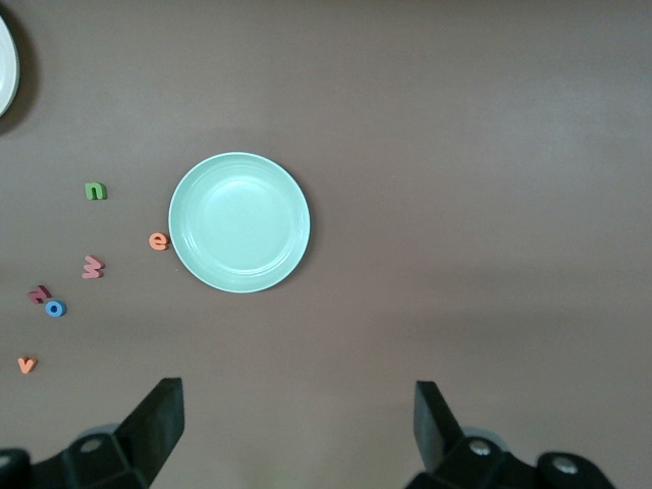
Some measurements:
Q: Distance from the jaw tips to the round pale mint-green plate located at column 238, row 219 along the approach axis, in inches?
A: About 16.5 inches.
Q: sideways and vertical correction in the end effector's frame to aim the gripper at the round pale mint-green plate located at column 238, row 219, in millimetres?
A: 116 millimetres to the left and 50 millimetres up.
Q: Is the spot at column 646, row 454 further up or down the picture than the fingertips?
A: Down.
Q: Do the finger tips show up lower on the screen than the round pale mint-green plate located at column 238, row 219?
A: Yes.
